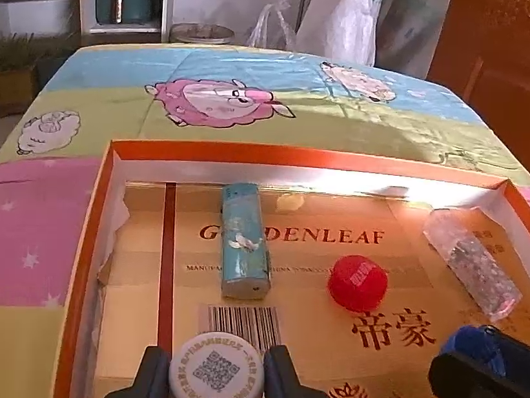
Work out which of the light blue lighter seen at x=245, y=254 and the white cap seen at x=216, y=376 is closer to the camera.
the white cap

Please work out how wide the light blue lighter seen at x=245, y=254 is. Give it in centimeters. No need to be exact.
2 cm

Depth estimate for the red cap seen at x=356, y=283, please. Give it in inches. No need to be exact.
7 in

